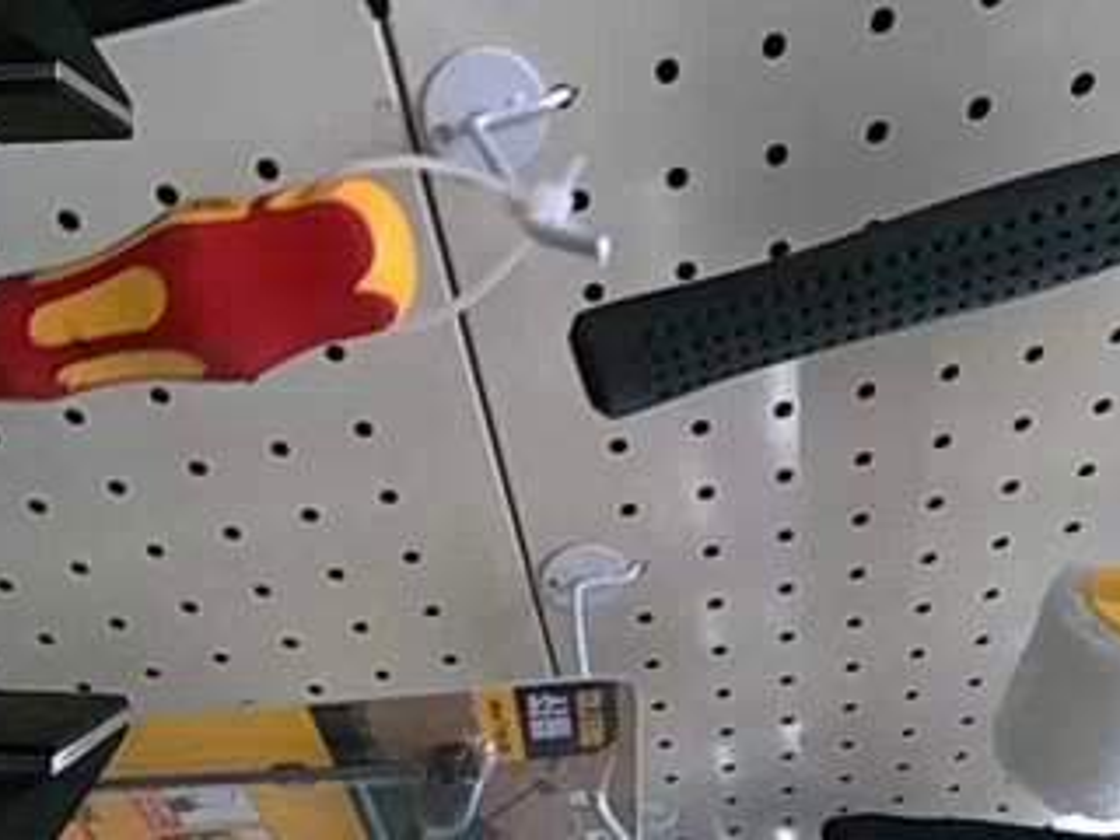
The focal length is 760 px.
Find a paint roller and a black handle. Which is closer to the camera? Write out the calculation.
Paint roller: pixel (1114, 712), depth ~ 19.7 cm
Black handle: pixel (890, 264), depth ~ 14.9 cm
Comparison: 14.9 < 19.7
Closer to the camera: black handle
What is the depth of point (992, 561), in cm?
31.0
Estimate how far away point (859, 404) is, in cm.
26.5
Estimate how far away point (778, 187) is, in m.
0.223
